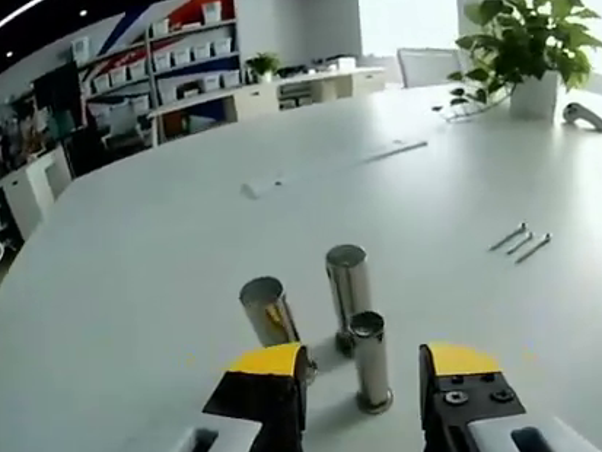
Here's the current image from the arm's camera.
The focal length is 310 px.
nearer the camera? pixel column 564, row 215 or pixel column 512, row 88 pixel column 564, row 215
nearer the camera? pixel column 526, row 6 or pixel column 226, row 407 pixel column 226, row 407
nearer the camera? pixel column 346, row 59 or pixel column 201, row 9 pixel column 346, row 59
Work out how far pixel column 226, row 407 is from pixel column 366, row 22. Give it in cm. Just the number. 460.5
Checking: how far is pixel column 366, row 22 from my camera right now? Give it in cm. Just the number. 356.6
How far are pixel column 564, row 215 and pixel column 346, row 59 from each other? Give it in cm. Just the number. 384.8
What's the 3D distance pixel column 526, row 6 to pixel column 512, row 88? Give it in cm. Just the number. 24.2
